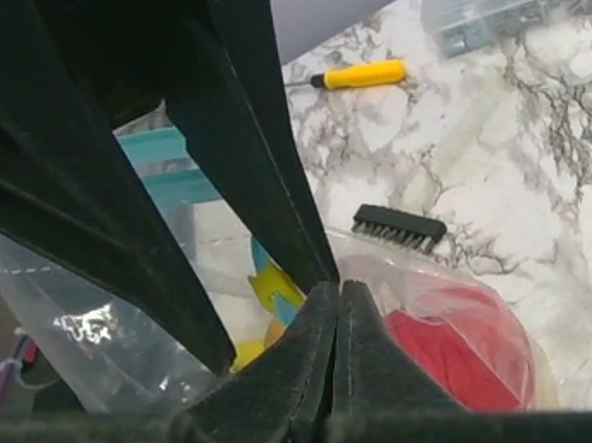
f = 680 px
[INFO] farther item, the spot at <349, 59> vs the spot at <90, 33>: The spot at <349, 59>.
[INFO] range to the yellow screwdriver @ <361, 74>: 615 mm.
[INFO] which farther the spot at <214, 173> vs the spot at <66, 133>: The spot at <214, 173>.
[INFO] the spot at <7, 193> distance from lens: 180 mm.
[INFO] larger camera distance the spot at <363, 211> or the spot at <106, 273>: The spot at <363, 211>.
[INFO] the yellow screwdriver @ <361, 74> ↔ the spot at <363, 211> distance: 171 mm.
[INFO] true distance the spot at <90, 33> to the spot at <106, 273>: 57 mm.
